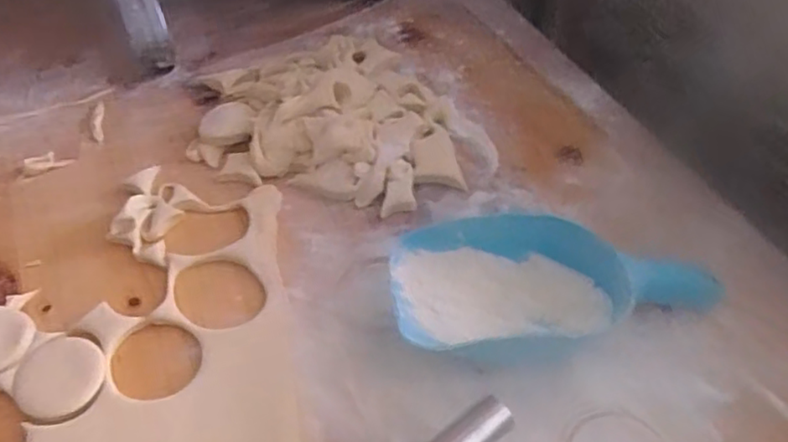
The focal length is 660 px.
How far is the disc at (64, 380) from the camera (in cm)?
52.4
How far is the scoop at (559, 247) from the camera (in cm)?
51.7
